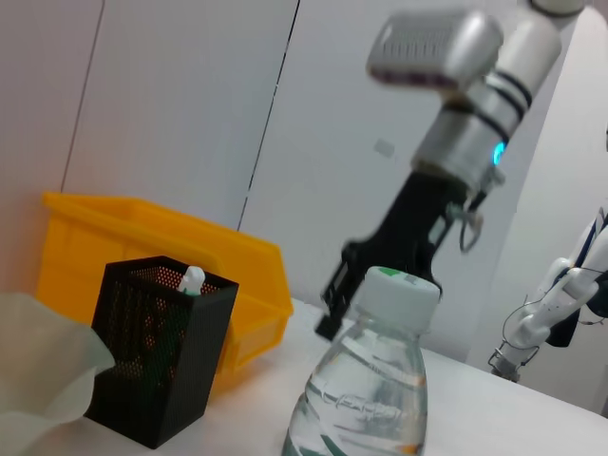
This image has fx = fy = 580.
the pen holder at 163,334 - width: 9 cm
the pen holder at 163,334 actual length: 13 cm
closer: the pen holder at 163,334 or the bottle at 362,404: the bottle
